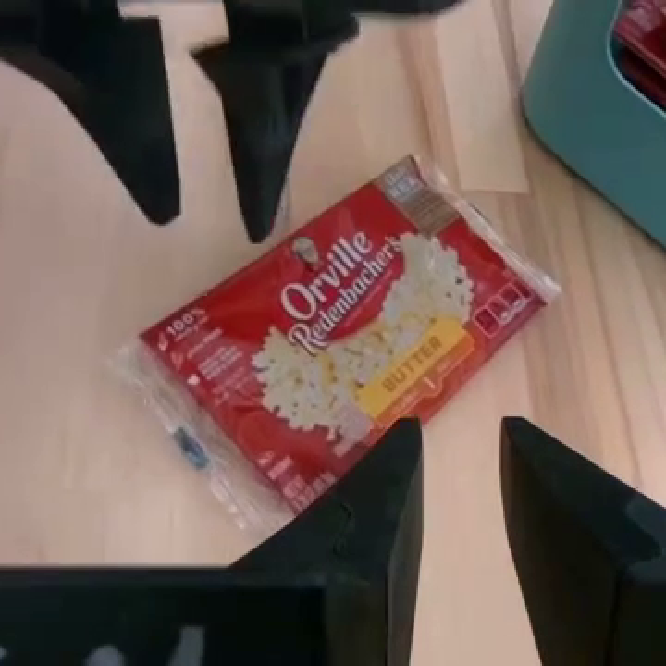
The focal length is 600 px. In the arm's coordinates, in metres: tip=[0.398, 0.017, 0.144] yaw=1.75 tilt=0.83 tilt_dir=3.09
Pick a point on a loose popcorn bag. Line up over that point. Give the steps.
Loose popcorn bag: at (341, 343)
Going straight down, the gripper lands at: (344, 538)
Offset right in the image ≈ -0.006 m
Offset up in the image ≈ 0.083 m
Image right, in the arm's axes = (cos(yaw), sin(yaw)) = (cos(1.75), sin(1.75)) = (-0.178, 0.984)
Image up, in the arm's axes = (-sin(yaw), cos(yaw)) = (-0.984, -0.178)
Move = offset right × image right + offset up × image up = -0.006 × (-0.178, 0.984) + 0.083 × (-0.984, -0.178) = (-0.081, -0.021) m
New position = tip + move = (0.398, 0.017) + (-0.081, -0.021) = (0.317, -0.004) m
Distance to move = √((-0.081)² + (-0.021)²) = 0.084 m
Lined up before the move (within 0.02 m)? 0.084 ≥ 0.02, so no
